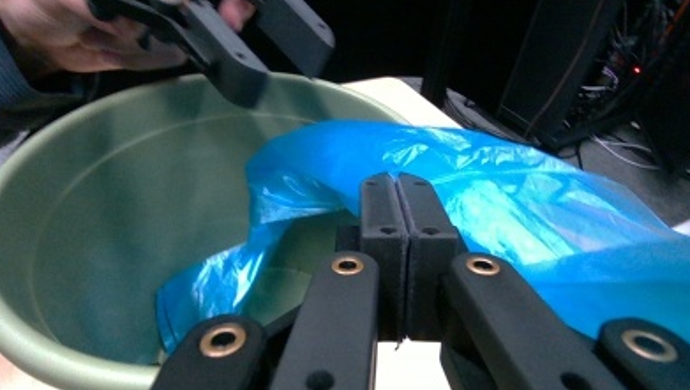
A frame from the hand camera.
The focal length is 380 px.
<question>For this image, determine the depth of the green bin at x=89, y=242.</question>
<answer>Depth: 0.23 m.</answer>
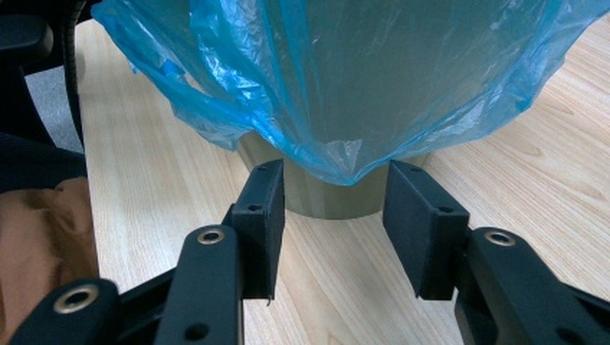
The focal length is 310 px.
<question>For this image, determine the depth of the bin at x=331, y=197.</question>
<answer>Depth: 0.21 m.</answer>
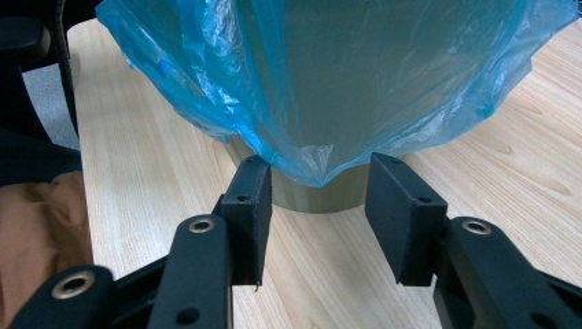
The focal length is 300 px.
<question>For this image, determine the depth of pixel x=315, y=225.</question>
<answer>Depth: 0.24 m.</answer>
